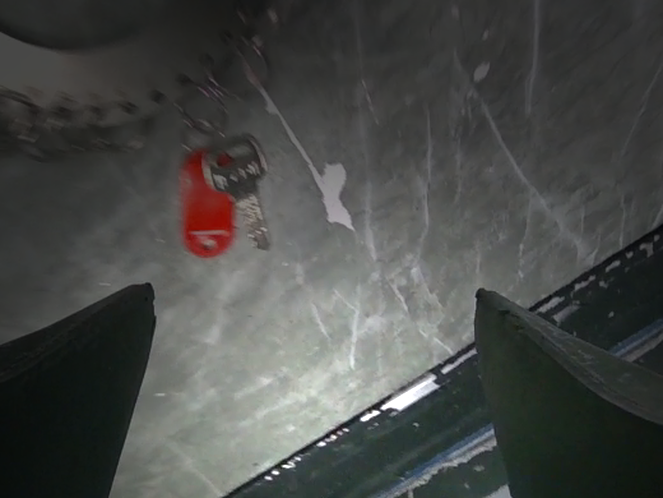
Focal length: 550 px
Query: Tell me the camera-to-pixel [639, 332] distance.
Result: Approximately 0.331 metres.
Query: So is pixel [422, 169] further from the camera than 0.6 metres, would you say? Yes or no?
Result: No.
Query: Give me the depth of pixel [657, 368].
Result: Approximately 0.345 metres.
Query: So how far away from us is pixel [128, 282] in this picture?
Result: Approximately 0.244 metres.
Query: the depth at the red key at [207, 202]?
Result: Approximately 0.235 metres.
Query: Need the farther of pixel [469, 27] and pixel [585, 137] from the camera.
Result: Pixel [585, 137].
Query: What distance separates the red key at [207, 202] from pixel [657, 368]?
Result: Approximately 0.297 metres.
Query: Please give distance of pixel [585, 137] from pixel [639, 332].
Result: Approximately 0.139 metres.
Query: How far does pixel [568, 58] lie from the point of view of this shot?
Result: Approximately 0.242 metres.
